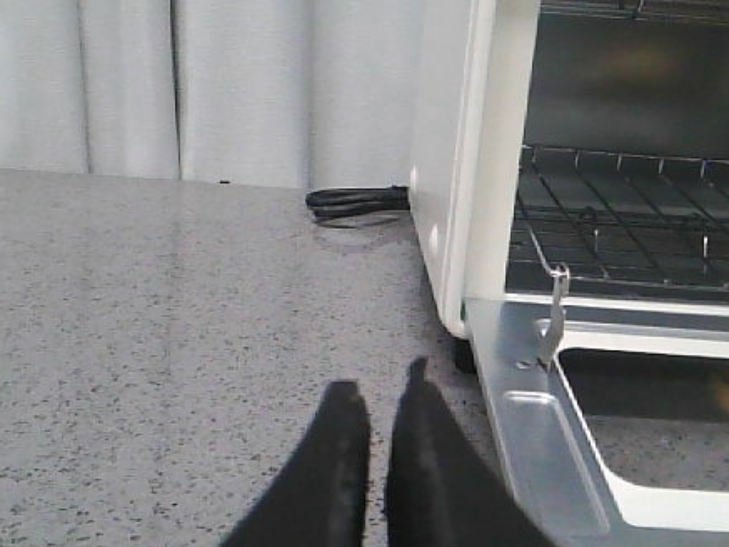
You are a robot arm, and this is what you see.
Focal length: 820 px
how much further is pixel column 251, row 194 than pixel column 546, row 287 from the cam
[1] 11 inches
[2] 34 inches
[3] 6 inches
[4] 19 inches
1
Pixel column 651, row 10 — depth?
[1] 15 inches
[2] 27 inches
[3] 47 inches
1
How far into the scene is pixel column 566, row 14, counting from the camera?
[1] 8 inches
[2] 36 inches
[3] 17 inches
3
whats closer to the camera pixel column 227, row 75 or pixel column 579, row 55
[1] pixel column 579, row 55
[2] pixel column 227, row 75
1
Checking: how far is pixel column 616, row 526 from my camera right now?
[1] 2 inches
[2] 4 inches
[3] 9 inches
[4] 1 inch
3
What is the direct line distance between pixel column 566, row 14 and pixel column 579, row 55?
[1] 3 inches
[2] 2 inches
1
